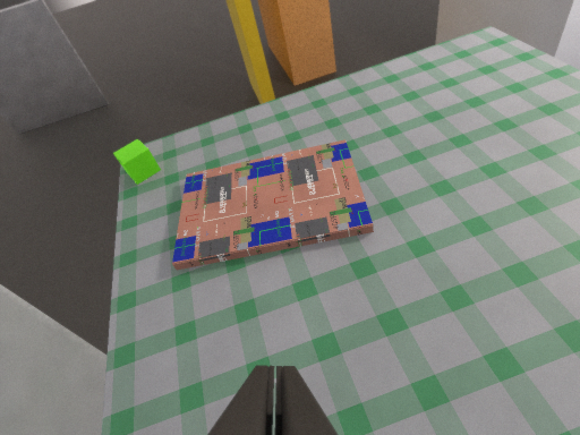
Measured along the approach axis, the fingertips are short of the book by 26.7 cm.
Projected onto the approach axis, the distance from the fingertips to the cube comes to 35.2 cm.
To grasp the cube, the jaws have to slide left.
From the end effector fingertips to pixel [105, 399] it is 23.7 cm.
The side offset from the fingertips to the book works out to 0.9 cm left.
Aiming the end effector at the book requires, in the camera image, a move up.
